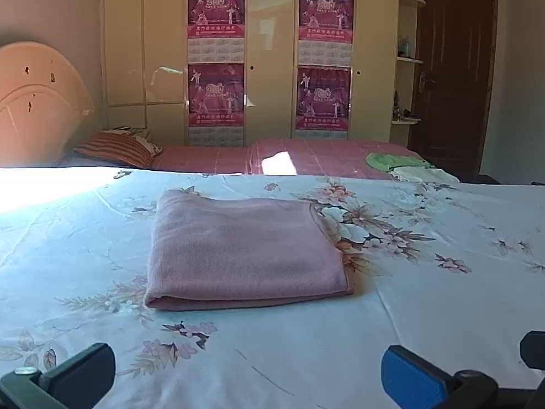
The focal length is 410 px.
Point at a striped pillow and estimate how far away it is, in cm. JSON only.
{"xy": [117, 148], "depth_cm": 194.4}
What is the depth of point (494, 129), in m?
3.231
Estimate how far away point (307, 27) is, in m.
2.457
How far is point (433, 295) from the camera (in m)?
0.474
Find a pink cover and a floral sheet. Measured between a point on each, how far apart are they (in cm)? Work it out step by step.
Pink cover: pixel (255, 251), depth ≈ 51.1 cm
Floral sheet: pixel (31, 266), depth ≈ 52.1 cm
Offset across the image ≈ 31.4 cm
Depth offset = 52.1 − 51.1 = 1.0 cm
Total distance = √(offset across the image² + depth offset²) = √(31.4² + 1.0²) = 31.4 cm
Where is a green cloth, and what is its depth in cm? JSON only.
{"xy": [377, 161], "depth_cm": 185.1}
